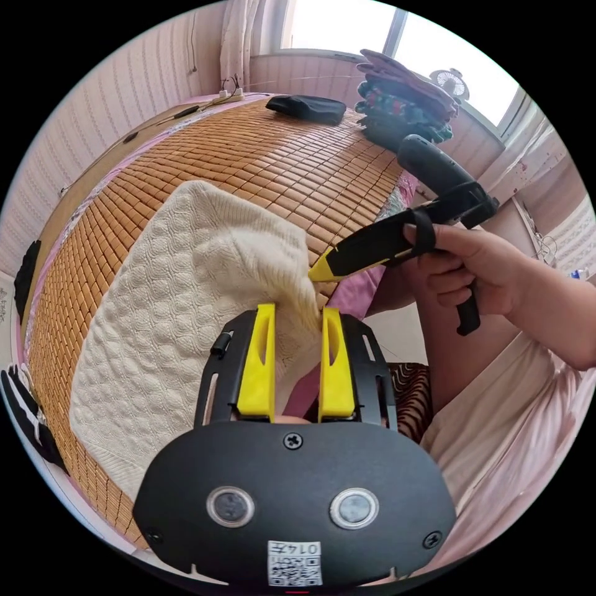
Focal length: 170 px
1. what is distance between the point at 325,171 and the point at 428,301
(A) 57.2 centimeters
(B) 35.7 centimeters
(B)
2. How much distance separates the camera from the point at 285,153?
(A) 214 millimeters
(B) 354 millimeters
(B)
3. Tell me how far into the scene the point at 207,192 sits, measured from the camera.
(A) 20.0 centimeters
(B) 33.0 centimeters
(A)
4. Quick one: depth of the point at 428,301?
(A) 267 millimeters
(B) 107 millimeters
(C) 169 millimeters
(A)
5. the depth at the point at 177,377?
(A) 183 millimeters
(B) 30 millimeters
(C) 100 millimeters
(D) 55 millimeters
(A)
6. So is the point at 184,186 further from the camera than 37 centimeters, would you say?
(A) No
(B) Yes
(A)
